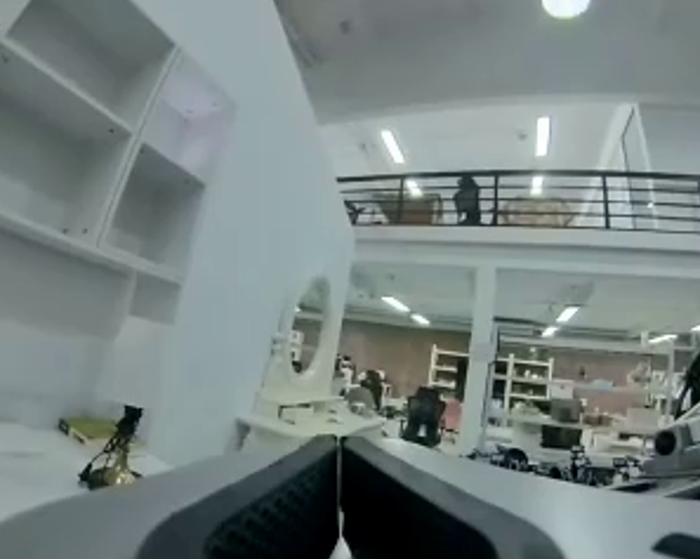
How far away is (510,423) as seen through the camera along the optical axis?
3.66m

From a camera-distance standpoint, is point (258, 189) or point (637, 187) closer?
point (258, 189)

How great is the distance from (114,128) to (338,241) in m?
1.83

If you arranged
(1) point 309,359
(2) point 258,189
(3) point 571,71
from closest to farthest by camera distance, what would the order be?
(2) point 258,189 < (1) point 309,359 < (3) point 571,71

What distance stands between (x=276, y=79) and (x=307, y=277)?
44.74 inches

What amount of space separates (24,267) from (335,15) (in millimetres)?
5113

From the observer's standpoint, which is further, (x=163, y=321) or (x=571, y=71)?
(x=571, y=71)

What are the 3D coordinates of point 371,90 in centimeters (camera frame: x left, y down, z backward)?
(-34.8, -294.7, -514.7)

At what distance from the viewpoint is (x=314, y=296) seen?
2.25m

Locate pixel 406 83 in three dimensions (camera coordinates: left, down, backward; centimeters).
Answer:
(-87.0, -293.9, -490.4)

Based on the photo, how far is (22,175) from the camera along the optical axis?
2.297 ft

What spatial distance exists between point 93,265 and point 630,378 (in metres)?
4.64

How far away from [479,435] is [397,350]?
2.36 metres

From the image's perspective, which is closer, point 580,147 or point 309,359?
point 309,359

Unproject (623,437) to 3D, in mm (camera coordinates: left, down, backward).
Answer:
(-3133, 1830, -3370)

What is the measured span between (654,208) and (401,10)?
4.06 metres

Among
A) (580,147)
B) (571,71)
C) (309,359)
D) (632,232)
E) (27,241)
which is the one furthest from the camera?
(580,147)

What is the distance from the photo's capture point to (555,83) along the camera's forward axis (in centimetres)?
424.0

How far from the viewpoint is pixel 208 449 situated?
1393 millimetres

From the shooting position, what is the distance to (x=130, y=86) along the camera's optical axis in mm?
882

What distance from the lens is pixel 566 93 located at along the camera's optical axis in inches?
167.93

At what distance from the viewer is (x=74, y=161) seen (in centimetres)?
82.6

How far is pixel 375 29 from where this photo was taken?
4355 millimetres
